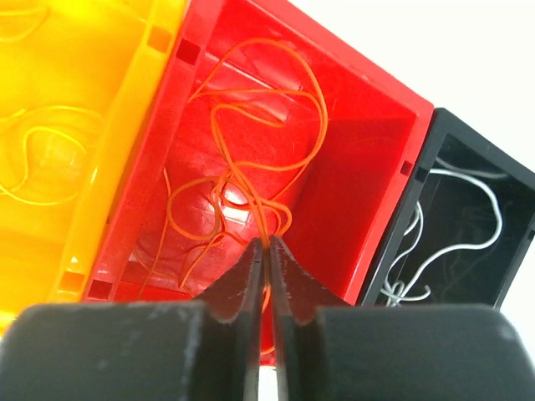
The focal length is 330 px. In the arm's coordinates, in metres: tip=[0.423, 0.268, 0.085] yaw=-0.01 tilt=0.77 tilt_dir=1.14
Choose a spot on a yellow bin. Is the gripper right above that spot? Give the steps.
Yellow bin: at (82, 62)
Going straight down, the gripper lands at: (229, 214)
Error right in the picture ≈ -0.075 m
Error up in the picture ≈ 0.085 m
Picture right, in the arm's axes = (cos(yaw), sin(yaw)) = (cos(-0.01), sin(-0.01)) = (1.000, -0.010)
Picture up, in the arm's axes = (-sin(yaw), cos(yaw)) = (0.010, 1.000)
Move = error right × picture right + error up × picture up = -0.075 × (1.000, -0.010) + 0.085 × (0.010, 1.000) = (-0.074, 0.086) m
Goal = tip + move = (0.423, 0.268) + (-0.074, 0.086) = (0.349, 0.354) m
Length of the move = √((-0.074)² + 0.086²) = 0.113 m
Lined up (within 0.02 m)? 0.113 ≥ 0.02, so no
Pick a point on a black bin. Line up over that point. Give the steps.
Black bin: at (463, 276)
Going straight down, the gripper lands at: (229, 214)
Error right in the picture ≈ 0.156 m
Error up in the picture ≈ -0.048 m
Picture right, in the arm's axes = (cos(yaw), sin(yaw)) = (cos(-0.01), sin(-0.01)) = (1.000, -0.010)
Picture up, in the arm's axes = (-sin(yaw), cos(yaw)) = (0.010, 1.000)
Move = error right × picture right + error up × picture up = 0.156 × (1.000, -0.010) + (-0.048) × (0.010, 1.000) = (0.156, -0.050) m
Goal = tip + move = (0.423, 0.268) + (0.156, -0.050) = (0.579, 0.218) m
Length of the move = √(0.156² + (-0.050)²) = 0.164 m
Lined up before the move (within 0.02 m)? 0.164 ≥ 0.02, so no
